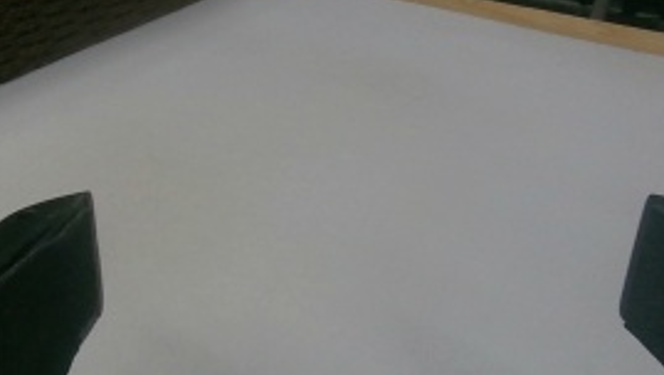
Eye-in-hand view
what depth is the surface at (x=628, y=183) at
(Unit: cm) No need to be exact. 28
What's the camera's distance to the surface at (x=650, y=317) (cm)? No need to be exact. 9
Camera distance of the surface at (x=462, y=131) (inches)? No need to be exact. 13
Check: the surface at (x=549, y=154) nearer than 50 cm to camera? yes
